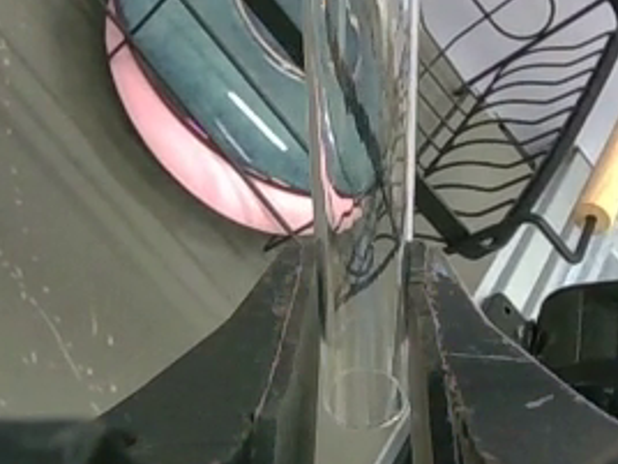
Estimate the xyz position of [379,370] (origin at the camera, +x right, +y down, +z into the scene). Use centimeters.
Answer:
(1.2, 2.2, 14.8)

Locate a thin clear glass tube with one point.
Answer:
[360, 35]

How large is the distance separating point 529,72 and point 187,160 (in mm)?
326

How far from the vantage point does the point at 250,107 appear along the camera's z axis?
1.562 feet

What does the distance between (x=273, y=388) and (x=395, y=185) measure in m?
0.04

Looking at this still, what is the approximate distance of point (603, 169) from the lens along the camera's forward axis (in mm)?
425

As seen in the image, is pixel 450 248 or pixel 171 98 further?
pixel 171 98

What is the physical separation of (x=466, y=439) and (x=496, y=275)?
0.60 metres

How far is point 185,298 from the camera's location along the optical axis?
49.1cm

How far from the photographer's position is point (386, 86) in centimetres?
11.4

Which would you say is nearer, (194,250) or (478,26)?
(194,250)

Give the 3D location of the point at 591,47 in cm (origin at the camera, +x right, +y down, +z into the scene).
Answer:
(20.9, -13.6, 64.6)

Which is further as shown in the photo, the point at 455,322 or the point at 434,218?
the point at 434,218

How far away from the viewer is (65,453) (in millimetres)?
37

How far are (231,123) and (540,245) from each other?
1.094ft

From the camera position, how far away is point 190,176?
1.556 ft

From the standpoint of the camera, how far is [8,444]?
0.118 ft

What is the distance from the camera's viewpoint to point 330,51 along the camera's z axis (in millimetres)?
110
